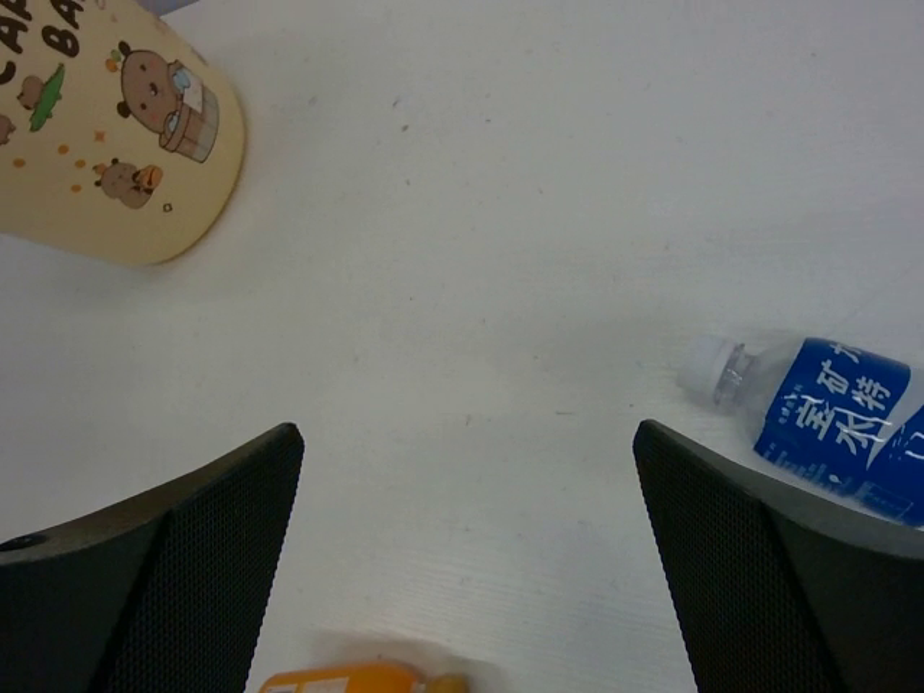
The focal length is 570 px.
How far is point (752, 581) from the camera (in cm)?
8.9
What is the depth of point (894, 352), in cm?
27.5
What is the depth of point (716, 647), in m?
0.103
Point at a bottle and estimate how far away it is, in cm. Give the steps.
Pixel: (829, 410)
Edge pixels: (793, 470), (841, 345)
Span in pixels = sqrt((841 - 793)^2 + (470 - 345)^2) = 134 px
Real span: about 5.8 cm
Distance from the camera = focal length * real span / span in pixels = 570 * 5.8 / 134 = 24.7 cm
